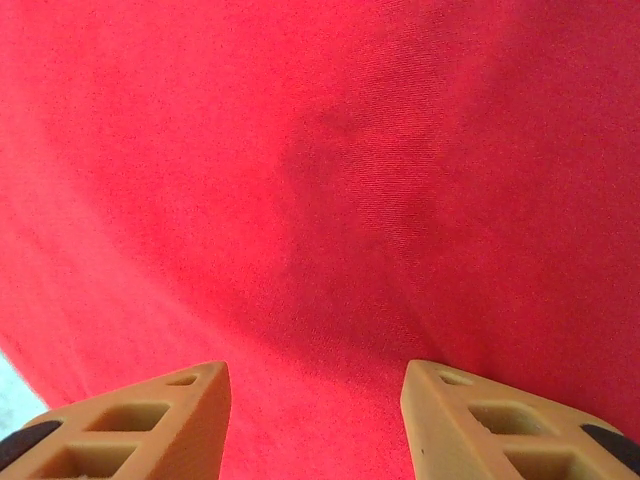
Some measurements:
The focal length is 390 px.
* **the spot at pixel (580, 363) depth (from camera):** 2.8 inches.
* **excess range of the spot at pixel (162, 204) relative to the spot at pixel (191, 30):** 0.9 inches.
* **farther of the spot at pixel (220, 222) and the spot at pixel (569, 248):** The spot at pixel (220, 222).
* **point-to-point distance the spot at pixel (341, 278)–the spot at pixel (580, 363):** 2.0 inches.
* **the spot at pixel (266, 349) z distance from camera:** 4.4 inches.
